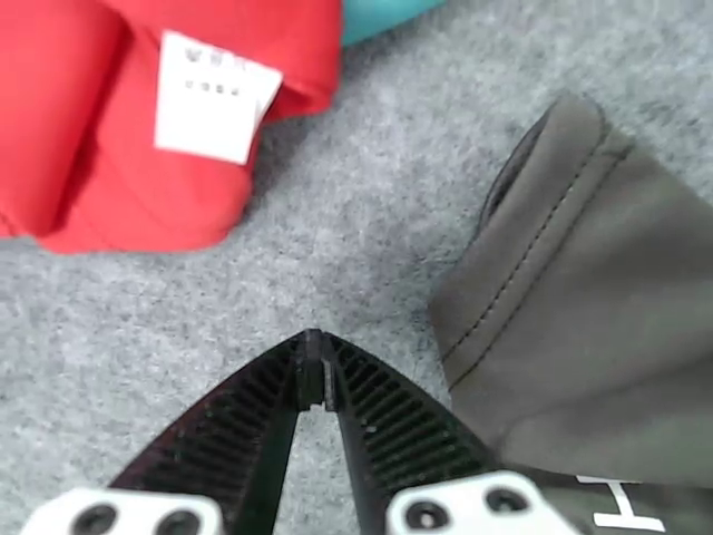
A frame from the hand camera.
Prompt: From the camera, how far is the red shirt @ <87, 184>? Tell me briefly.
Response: Measured from the camera, the red shirt @ <87, 184> is 10.4 cm away.

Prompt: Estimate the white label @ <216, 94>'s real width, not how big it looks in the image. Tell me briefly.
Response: A gripper closing on the white label @ <216, 94> needs an opening of about 1.5 cm.

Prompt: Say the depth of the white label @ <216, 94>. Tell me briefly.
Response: In this image, the depth of the white label @ <216, 94> is roughly 7.6 cm.

